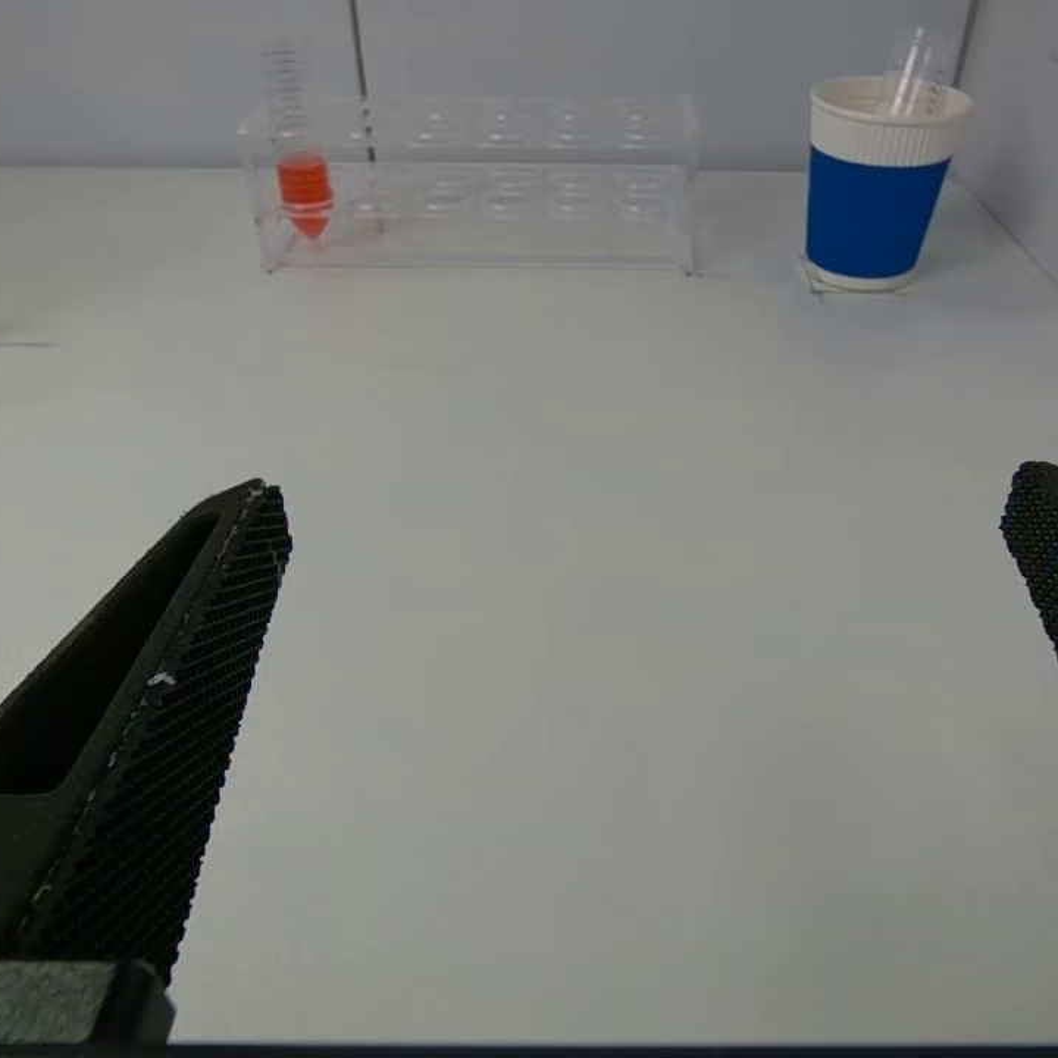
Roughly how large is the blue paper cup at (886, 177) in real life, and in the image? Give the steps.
Actual span ≈ 8.7 cm
Edges: (881, 290), (890, 116)
Span in pixels = sqrt((890 - 881)^2 + (290 - 116)^2) = 174 px
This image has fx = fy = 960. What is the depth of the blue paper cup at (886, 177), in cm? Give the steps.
Depth = focal length * actual span / span in pixels = 960 * 8.7 / 174 = 48.0 cm
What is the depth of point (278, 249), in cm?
52.7
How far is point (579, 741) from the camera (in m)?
0.273
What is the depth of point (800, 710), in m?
0.282
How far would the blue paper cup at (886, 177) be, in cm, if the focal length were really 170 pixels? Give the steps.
Depth = focal length * actual span / span in pixels = 170 * 8.7 / 174 = 8.5 cm
